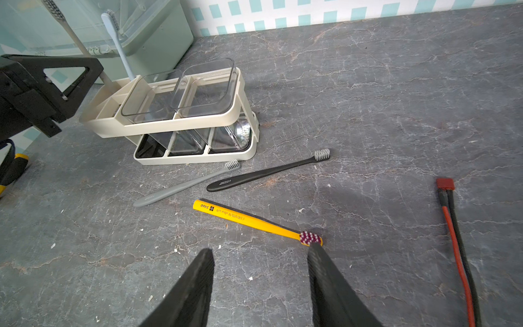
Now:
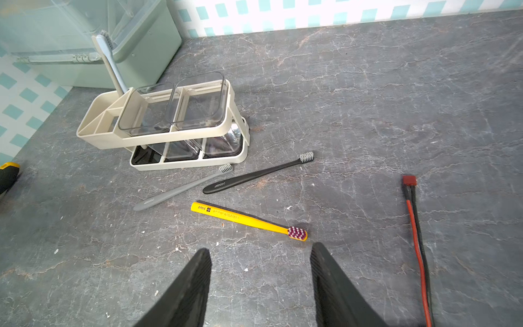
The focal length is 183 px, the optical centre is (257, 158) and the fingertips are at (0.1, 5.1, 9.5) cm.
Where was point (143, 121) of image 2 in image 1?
[148, 110]
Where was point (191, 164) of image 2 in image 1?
[195, 159]
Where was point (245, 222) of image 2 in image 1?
[251, 224]
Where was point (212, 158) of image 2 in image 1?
[218, 153]
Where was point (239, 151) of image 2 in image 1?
[247, 146]
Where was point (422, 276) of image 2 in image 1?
[468, 300]
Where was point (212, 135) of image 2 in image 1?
[218, 125]
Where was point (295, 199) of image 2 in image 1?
[309, 201]
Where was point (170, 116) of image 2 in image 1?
[175, 102]
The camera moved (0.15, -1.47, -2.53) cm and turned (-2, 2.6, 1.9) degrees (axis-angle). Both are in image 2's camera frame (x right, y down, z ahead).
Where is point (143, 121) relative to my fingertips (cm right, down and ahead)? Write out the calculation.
Match in image 1: (148, 110)
Lens distortion: small
Without the rotation = (148, 110) rotated by (2, -2.6, -1.9) degrees = (134, 106)
Shift in y = 106 − 121 = -15 px
Pixels from centre = 106 − 158 = -52 px
Depth = (focal length × move down − pixels from centre × move ahead) ÷ shift = (183 × (-1.47) − (-52) × (-2.53)) ÷ (-15) = (-269.01 − 131.56) ÷ (-15) = -400.57 ÷ (-15) = 26.7 cm
Right of the camera ≈ -16.5 cm
Down from the camera ≈ -5.0 cm
From the fingertips = (right, down, depth) − fingertips = (-16.5, -5.0, 26.7) − (0.1, 5.1, 9.5) = (-16.6, -10.1, 17.2) cm
Between the fingers? no
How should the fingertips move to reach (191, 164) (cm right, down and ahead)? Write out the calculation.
Match in image 1: (195, 159)
Lens distortion: small
Without the rotation = (195, 159) rotated by (2, -2.6, -1.9) degrees = (186, 155)
Shift in y = 155 − 164 = -9 px, too small to triangulate
Estimated depth ≈ 32.7 cm
Right of the camera = (x − centre x) × depth ÷ focal length = (191 − 257) × 32.7 ÷ 183 = -11.8 cm
Down from the camera = (y − centre y) × depth ÷ focal length = (164 − 158) × 32.7 ÷ 183 = 1.1 cm
From the fingertips = (right, down, depth) − fingertips = (-11.8, 1.1, 32.7) − (0.1, 5.1, 9.5) = (-11.9, -4.0, 23.2) cm
Between the fingers? no
